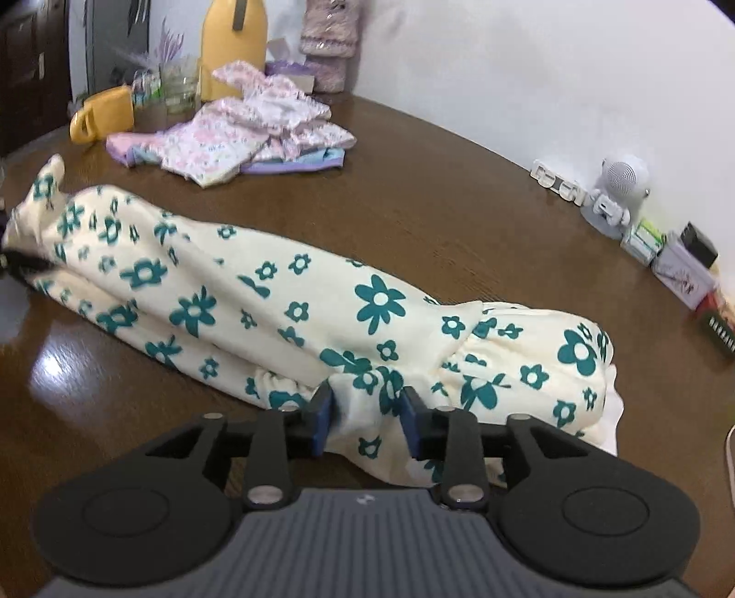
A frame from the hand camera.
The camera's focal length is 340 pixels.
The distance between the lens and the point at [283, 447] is 7.7 cm.
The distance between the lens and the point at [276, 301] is 16.0 cm.
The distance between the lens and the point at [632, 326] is 28.7 cm.
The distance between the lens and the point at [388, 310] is 16.4 cm.
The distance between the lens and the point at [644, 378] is 24.0 cm.
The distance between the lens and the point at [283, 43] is 55.9 cm.
